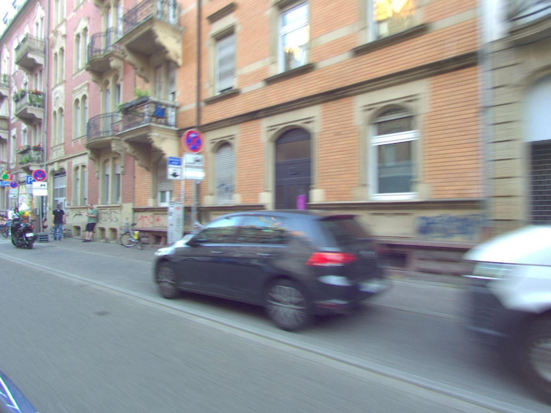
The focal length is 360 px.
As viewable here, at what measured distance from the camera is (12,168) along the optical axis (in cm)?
2935

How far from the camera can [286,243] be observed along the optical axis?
4396 millimetres

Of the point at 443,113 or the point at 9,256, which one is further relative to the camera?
the point at 9,256

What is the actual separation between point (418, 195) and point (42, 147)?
2512 cm

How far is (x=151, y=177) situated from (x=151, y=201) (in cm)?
90

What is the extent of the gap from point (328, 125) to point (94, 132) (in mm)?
12232

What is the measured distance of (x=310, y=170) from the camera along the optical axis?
9.25 metres

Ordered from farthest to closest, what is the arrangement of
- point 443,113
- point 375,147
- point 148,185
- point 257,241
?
point 148,185
point 375,147
point 443,113
point 257,241

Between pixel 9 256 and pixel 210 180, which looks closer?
pixel 210 180

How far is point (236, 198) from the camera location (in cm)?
1088

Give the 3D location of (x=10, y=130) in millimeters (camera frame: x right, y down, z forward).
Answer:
(-21474, -5974, 30210)

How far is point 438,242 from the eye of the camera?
6759 mm

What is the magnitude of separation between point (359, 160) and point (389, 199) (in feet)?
3.68

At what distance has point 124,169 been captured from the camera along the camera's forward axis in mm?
15712

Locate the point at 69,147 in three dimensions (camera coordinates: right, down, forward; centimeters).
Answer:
(-1145, -321, 2067)

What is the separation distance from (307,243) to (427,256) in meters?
3.76

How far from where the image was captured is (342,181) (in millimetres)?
8331

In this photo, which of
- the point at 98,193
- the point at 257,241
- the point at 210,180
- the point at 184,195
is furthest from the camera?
the point at 98,193

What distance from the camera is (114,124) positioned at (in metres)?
16.4

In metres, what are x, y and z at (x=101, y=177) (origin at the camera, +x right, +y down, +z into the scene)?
(-8.21, -1.33, 17.50)

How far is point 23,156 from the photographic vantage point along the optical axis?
81.9ft

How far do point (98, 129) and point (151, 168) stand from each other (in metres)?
5.61

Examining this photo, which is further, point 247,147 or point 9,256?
point 9,256
